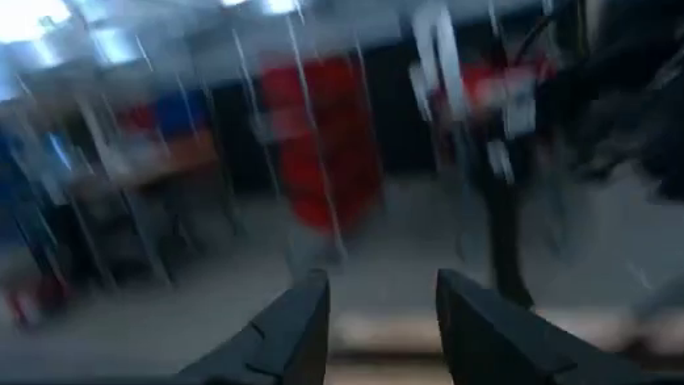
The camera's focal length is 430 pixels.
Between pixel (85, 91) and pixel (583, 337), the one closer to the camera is pixel (583, 337).
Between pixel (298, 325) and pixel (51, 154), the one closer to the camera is pixel (298, 325).
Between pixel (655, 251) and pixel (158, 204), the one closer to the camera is pixel (655, 251).
